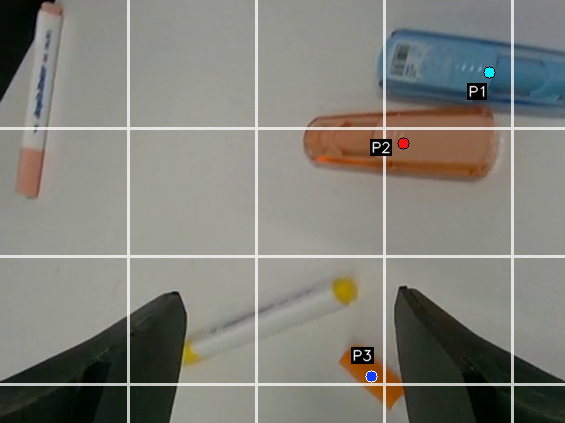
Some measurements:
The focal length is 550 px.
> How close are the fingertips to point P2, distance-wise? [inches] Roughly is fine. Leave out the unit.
4
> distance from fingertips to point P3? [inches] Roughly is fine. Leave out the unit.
4
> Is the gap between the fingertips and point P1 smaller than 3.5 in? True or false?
False.
